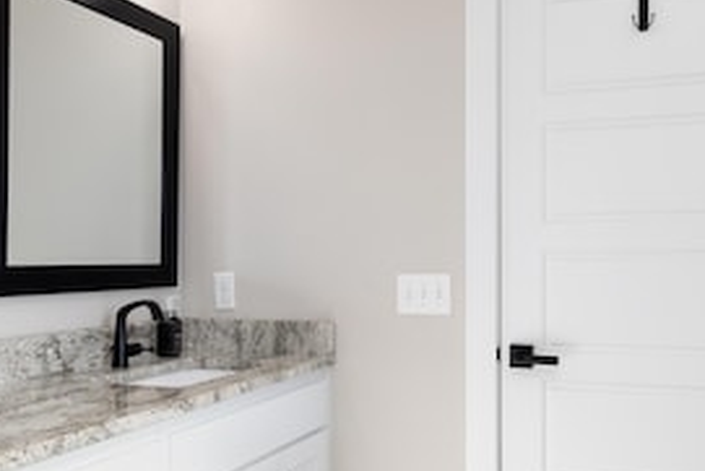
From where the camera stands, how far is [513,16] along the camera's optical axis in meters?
2.16

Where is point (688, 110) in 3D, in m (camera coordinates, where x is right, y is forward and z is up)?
(0.93, 1.93, 0.34)

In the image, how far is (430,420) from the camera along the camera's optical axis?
2217 mm

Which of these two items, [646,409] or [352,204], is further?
[352,204]

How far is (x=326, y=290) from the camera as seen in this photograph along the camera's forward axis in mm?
2373

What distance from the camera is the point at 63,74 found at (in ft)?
7.05

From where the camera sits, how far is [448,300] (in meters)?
2.20

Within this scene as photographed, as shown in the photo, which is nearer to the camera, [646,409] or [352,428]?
[646,409]

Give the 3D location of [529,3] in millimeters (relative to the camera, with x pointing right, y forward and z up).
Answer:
(531, 2136, 681)

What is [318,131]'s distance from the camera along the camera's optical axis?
2391 millimetres

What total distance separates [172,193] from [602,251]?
4.58 ft

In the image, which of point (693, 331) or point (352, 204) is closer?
point (693, 331)

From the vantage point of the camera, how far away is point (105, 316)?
2.31m

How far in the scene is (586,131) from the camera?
2053 mm

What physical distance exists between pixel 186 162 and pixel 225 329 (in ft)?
1.91

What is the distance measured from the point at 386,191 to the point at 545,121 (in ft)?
1.73

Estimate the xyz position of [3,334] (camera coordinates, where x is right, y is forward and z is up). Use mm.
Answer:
(-863, 1988, -252)

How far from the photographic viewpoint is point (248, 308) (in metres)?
2.49

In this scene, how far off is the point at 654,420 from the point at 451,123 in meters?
1.04

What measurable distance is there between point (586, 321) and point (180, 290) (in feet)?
4.43

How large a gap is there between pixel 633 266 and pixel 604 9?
0.74 metres
